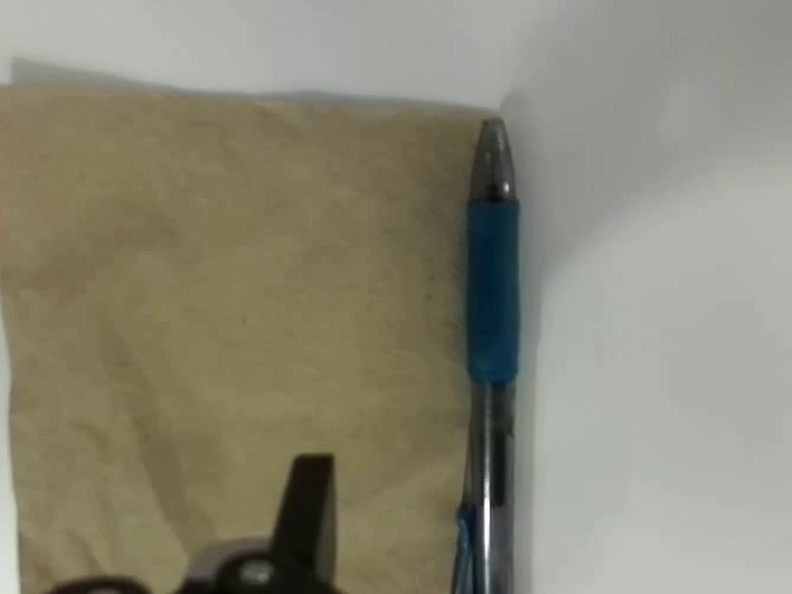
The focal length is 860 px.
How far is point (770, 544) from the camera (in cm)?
20.4
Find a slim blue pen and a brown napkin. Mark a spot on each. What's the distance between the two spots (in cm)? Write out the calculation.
Slim blue pen: at (483, 549), depth ~ 19.4 cm
Brown napkin: at (232, 247), depth ~ 18.0 cm
Difference in the image plane ~ 8.5 cm
Depth difference = 19.4 - 18.0 = 1.4 cm
Straight-line distance = sqrt(difference in the image plane**2 + depth difference**2) = sqrt(8.5**2 + 1.4**2) = 8.6 cm
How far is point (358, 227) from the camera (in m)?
0.178
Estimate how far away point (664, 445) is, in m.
0.197
